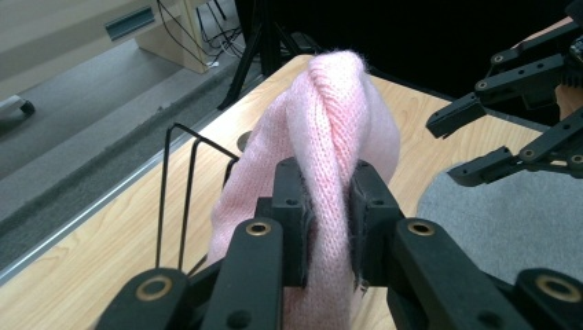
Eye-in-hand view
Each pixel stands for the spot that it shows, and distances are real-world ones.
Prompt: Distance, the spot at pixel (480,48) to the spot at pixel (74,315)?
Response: About 126.2 centimeters.

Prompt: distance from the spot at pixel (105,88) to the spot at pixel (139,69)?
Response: About 21.2 centimeters.

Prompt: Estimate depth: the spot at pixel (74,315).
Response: About 29.1 centimeters.

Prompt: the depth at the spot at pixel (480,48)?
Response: About 102.5 centimeters.

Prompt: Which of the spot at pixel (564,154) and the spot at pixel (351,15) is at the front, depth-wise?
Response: The spot at pixel (564,154).

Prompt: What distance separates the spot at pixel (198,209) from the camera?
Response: About 36.7 centimeters.

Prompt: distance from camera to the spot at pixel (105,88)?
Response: About 152.6 centimeters.

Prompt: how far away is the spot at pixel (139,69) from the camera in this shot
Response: About 163.7 centimeters.

